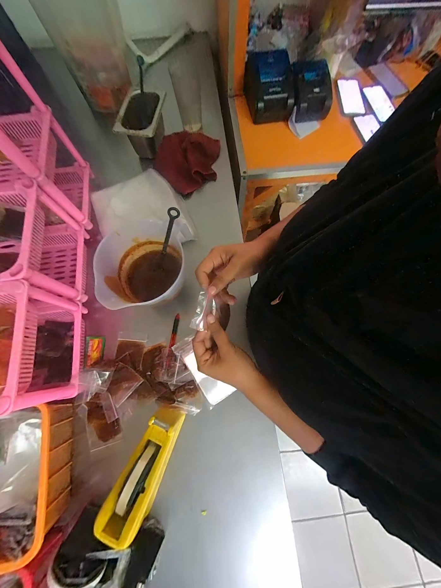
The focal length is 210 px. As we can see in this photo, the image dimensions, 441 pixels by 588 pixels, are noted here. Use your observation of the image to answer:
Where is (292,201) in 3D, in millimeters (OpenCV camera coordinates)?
(370, -471, 1080)

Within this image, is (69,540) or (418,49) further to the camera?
(418,49)

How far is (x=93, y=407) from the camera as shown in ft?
1.527

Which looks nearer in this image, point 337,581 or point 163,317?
point 163,317

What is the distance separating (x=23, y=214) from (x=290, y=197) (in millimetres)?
1036

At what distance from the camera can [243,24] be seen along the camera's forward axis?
1.927 feet

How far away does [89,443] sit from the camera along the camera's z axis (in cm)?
45.1

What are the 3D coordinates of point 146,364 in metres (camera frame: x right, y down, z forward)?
(-0.168, 0.161, 0.483)

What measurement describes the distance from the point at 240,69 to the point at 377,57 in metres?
0.559

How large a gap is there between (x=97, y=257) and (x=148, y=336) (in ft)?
0.726

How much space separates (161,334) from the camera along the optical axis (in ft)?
1.700

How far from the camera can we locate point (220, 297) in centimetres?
33.8

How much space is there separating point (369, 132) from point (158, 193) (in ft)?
2.509

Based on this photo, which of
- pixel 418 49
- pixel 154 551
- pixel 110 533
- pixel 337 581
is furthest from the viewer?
pixel 337 581

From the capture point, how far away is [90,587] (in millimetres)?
318

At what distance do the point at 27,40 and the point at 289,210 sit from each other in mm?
1353

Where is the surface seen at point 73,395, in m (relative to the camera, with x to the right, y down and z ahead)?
(-0.301, 0.208, 0.432)

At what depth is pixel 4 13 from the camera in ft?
2.900

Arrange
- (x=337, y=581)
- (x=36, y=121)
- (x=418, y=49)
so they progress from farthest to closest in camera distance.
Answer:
(x=337, y=581) → (x=418, y=49) → (x=36, y=121)

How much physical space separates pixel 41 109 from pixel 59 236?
269mm

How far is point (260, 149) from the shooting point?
834mm

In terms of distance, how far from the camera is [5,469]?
37.7cm

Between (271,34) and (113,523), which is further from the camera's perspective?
(271,34)
